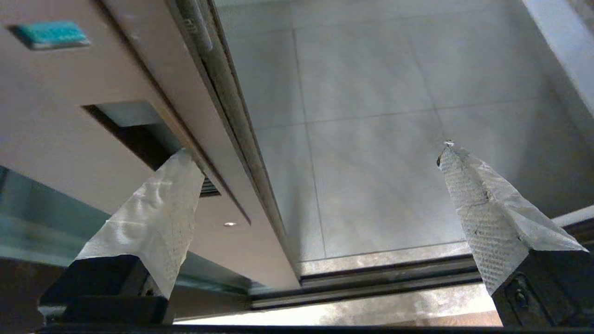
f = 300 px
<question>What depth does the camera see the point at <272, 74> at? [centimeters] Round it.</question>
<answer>149 centimetres.</answer>
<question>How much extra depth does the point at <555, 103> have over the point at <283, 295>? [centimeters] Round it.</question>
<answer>20 centimetres.</answer>
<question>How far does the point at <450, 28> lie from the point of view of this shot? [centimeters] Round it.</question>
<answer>152 centimetres.</answer>
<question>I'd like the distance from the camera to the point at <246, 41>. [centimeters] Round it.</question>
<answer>157 centimetres.</answer>
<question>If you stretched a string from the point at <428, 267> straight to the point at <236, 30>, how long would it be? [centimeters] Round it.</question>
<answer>145 centimetres.</answer>
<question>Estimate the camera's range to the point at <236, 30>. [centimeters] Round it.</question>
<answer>160 centimetres.</answer>
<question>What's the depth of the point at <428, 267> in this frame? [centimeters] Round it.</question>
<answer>111 centimetres.</answer>
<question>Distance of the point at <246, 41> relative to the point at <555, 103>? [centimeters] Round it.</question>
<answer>149 centimetres.</answer>
